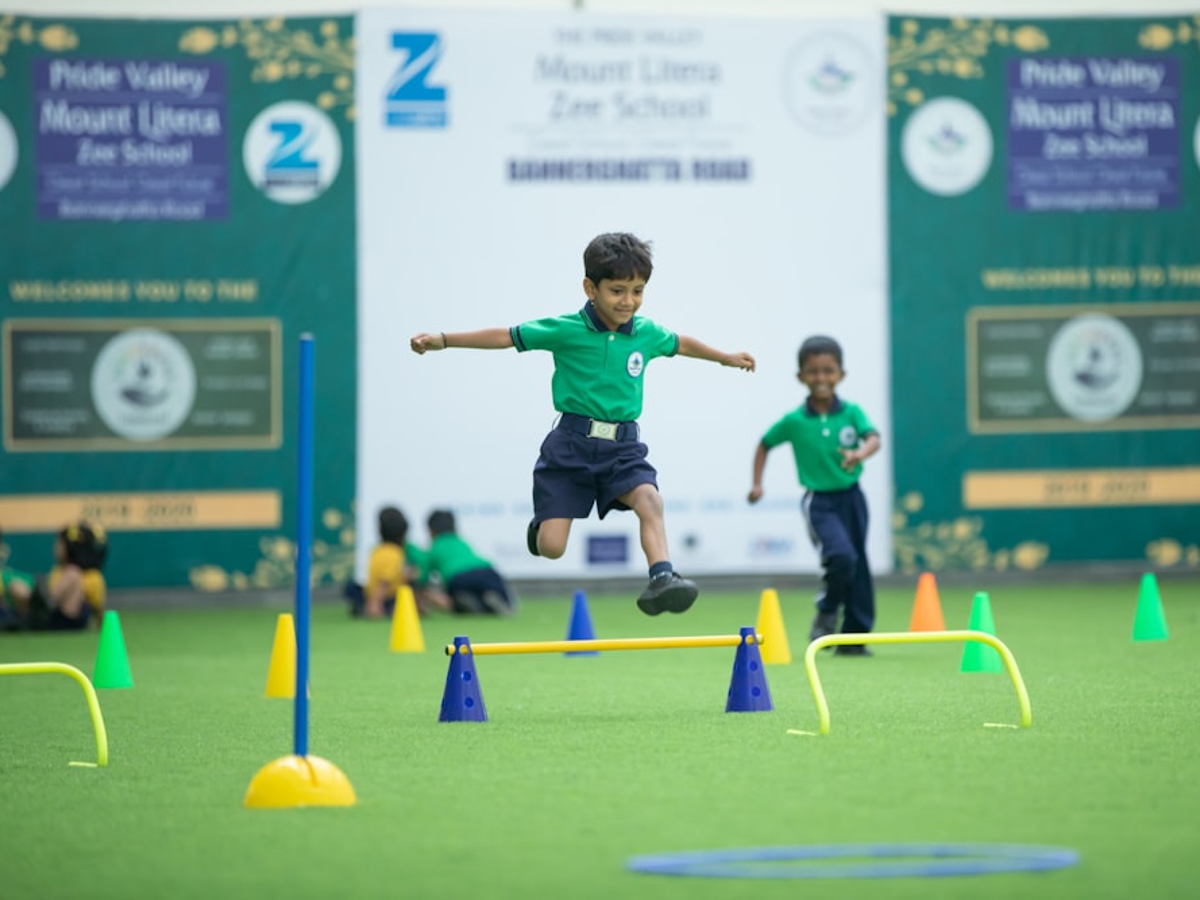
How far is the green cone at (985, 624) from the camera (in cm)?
1829.7
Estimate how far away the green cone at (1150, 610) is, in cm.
2190.6
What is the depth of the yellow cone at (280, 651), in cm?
1735.9
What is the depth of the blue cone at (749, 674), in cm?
1471.1
